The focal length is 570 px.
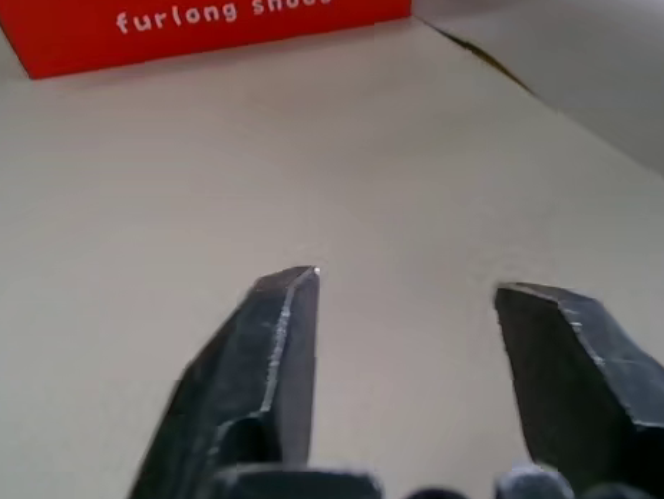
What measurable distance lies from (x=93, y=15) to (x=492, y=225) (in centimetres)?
22.1

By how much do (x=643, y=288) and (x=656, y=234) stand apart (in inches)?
1.17

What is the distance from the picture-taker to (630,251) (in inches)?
7.81

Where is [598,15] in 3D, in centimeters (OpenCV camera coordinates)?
(15.9, -14.0, 32.9)

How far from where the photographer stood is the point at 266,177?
0.782 ft

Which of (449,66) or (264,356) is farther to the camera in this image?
(449,66)

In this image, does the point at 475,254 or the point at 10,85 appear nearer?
the point at 475,254

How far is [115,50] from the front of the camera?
304 mm

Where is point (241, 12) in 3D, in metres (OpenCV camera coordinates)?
(-0.047, -0.125, 0.304)

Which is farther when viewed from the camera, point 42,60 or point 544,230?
point 42,60

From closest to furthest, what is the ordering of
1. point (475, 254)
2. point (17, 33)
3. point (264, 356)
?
point (264, 356) → point (475, 254) → point (17, 33)

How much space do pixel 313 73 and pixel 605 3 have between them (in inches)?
7.54

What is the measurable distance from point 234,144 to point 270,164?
0.02m

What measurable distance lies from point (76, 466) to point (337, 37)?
0.26 meters

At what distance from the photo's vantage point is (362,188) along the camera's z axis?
0.23 metres

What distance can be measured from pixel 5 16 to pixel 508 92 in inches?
9.59

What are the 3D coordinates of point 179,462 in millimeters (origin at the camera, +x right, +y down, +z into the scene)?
(-17, 24, 64)

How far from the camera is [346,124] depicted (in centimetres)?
26.4

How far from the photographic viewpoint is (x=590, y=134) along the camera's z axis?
24.9 cm

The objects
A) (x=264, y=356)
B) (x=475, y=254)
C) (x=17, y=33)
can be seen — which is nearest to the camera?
(x=264, y=356)

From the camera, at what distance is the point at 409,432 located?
5.76 inches

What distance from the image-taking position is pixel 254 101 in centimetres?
28.4

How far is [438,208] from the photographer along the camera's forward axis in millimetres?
218
